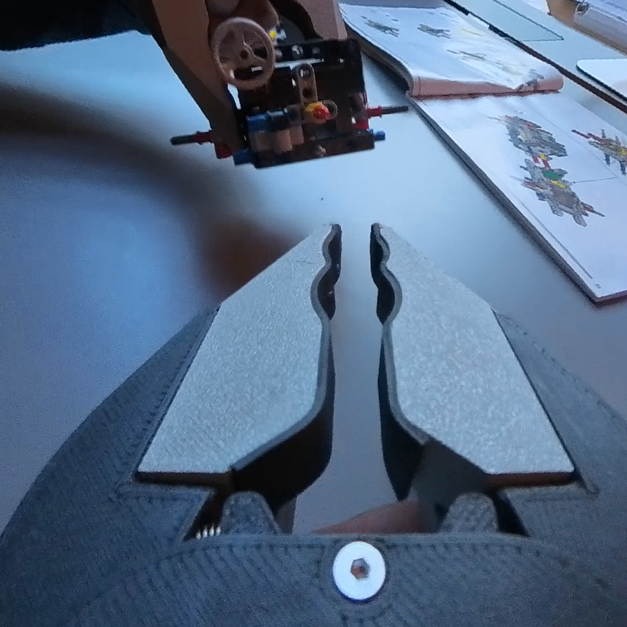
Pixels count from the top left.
Please tell me the depth of point [119, 155] as seen from the camera.
Options: 56.1 cm | 16.6 cm | 30.5 cm

30.5 cm

Please tell me the depth of point [588, 124] as seen from the camera.
Options: 83.9 cm | 39.1 cm

39.1 cm

Please tell me the depth of point [426, 225] as seen from the camera.
Options: 47.4 cm | 130.2 cm | 78.6 cm | 28.6 cm

28.6 cm

Please tell me the depth of point [230, 2] as seen from the camera.
Options: 11.0 cm | 23.9 cm

23.9 cm

